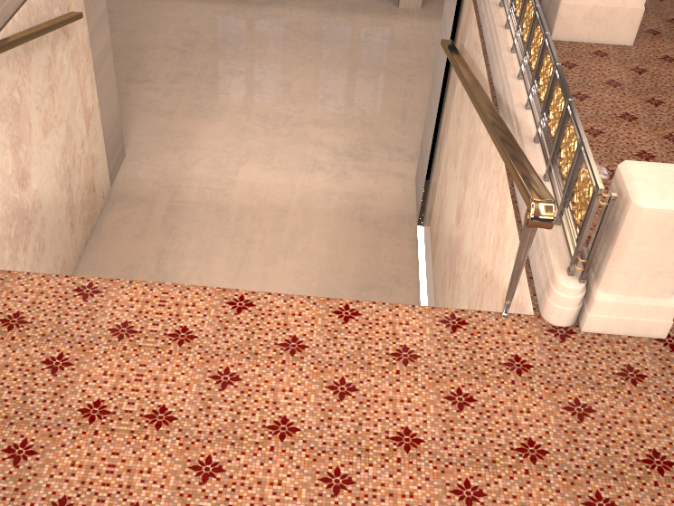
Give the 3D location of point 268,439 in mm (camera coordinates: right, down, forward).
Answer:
(-310, 840, 3531)

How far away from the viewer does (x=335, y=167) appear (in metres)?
10.9

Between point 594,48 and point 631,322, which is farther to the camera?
point 594,48

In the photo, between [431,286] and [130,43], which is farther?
[130,43]

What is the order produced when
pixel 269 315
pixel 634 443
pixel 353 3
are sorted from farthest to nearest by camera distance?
pixel 353 3, pixel 269 315, pixel 634 443

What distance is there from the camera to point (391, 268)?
931cm

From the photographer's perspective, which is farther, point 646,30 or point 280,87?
point 280,87

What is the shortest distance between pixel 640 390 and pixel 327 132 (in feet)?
27.0

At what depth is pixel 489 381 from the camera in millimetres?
3918

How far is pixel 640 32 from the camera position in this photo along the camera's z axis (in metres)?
7.42

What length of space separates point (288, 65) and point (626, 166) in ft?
32.2

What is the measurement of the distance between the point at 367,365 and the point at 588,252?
1.38 metres

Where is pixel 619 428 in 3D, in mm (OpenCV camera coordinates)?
(1323, 824, 3744)

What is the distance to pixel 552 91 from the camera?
4.99m

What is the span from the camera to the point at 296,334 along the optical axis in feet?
13.4

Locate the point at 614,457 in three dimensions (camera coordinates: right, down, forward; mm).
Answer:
(1258, 927, 3606)

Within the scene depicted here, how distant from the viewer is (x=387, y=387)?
151 inches

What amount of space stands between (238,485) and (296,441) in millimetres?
350

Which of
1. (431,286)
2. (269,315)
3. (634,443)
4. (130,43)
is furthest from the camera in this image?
(130,43)

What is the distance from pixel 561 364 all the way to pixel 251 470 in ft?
5.53

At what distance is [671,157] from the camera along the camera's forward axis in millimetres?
5734

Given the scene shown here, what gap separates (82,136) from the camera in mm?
8901

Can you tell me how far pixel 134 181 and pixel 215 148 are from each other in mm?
1315
